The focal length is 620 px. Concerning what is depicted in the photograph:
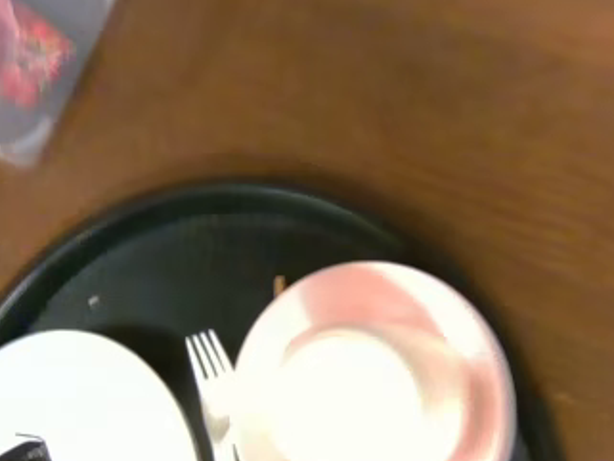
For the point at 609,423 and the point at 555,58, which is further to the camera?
the point at 555,58

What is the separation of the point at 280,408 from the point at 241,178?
0.156 metres

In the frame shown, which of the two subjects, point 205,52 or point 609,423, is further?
point 205,52

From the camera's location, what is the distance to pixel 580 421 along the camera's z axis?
0.899 ft

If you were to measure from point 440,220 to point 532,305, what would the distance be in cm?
6.4

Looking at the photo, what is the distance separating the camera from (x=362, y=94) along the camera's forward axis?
35.9cm

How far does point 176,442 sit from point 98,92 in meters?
0.238

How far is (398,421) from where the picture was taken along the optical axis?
21.6cm

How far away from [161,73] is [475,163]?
0.215m

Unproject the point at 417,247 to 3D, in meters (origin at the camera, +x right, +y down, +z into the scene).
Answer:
(0.056, 0.009, 0.307)

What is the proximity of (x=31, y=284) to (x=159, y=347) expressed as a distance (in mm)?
95

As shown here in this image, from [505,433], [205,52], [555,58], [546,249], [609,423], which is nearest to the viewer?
[505,433]

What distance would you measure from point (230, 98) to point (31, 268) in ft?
0.524

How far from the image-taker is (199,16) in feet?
1.368

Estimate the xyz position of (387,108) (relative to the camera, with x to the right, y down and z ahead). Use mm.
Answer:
(46, -69, 351)

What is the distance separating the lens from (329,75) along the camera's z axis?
0.370 metres

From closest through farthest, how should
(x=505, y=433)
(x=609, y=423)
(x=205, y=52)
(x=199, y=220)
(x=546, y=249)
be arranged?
(x=505, y=433), (x=609, y=423), (x=546, y=249), (x=199, y=220), (x=205, y=52)

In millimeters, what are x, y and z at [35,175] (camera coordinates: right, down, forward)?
(-181, -37, 428)

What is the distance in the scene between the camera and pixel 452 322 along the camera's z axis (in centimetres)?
25.3

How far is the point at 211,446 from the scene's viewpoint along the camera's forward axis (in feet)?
1.053

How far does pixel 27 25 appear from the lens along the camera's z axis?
15.17 inches

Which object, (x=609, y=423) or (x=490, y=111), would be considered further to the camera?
(x=490, y=111)

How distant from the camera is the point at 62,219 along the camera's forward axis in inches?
16.17
